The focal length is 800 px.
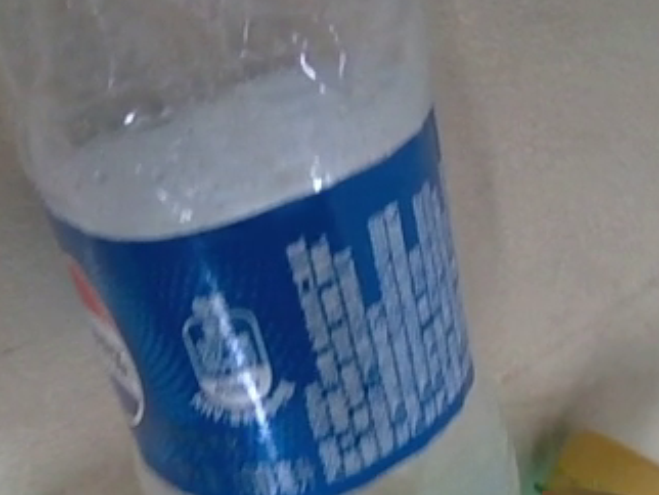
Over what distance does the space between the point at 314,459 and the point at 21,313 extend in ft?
0.206

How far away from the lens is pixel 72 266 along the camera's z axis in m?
0.100

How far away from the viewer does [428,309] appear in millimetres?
103

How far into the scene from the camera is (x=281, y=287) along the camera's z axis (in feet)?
0.294

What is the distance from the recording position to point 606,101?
174 millimetres

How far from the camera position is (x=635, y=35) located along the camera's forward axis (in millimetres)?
171

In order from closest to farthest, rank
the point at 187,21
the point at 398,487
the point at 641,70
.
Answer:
the point at 187,21 → the point at 398,487 → the point at 641,70

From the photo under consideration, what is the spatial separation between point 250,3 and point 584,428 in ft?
0.520

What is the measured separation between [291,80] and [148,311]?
31 millimetres

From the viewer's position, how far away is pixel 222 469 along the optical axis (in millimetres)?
101

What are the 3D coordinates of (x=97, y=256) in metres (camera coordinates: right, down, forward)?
(-0.028, 0.001, 0.093)

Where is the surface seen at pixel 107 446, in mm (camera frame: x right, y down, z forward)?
(-43, 39, 150)

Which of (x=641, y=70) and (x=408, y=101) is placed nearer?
(x=408, y=101)

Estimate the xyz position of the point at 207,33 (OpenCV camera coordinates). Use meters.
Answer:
(-0.013, -0.023, 0.085)

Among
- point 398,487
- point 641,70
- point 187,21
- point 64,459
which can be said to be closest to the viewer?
point 187,21

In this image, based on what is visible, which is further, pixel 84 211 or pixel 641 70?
pixel 641 70

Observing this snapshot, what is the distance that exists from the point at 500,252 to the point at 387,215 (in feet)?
0.286

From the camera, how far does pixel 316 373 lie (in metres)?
0.095

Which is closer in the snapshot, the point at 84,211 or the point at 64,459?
the point at 84,211

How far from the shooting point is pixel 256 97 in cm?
8.5

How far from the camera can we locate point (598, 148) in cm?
17.8

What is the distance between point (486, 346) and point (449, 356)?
7.7 centimetres
